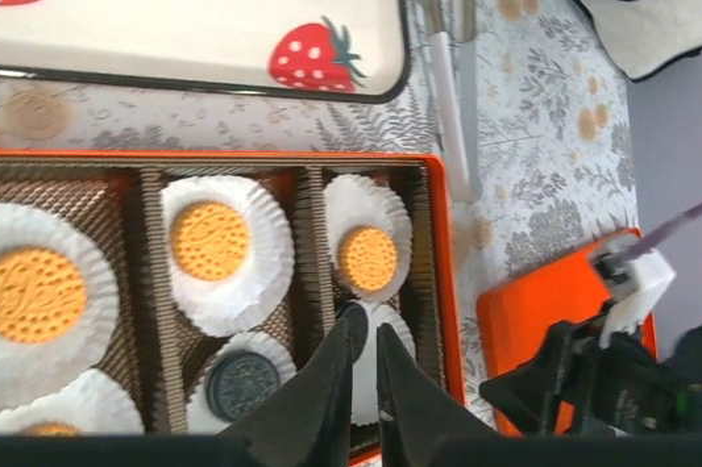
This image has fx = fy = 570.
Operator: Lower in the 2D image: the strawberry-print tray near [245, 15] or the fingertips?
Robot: the fingertips
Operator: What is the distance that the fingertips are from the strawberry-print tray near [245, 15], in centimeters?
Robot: 30.2cm
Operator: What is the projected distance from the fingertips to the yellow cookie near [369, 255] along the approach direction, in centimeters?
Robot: 19.1cm
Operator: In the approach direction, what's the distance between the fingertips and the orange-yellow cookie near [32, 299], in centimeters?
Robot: 8.3cm
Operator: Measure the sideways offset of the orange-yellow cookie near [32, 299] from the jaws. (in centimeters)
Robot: 16.9cm to the left
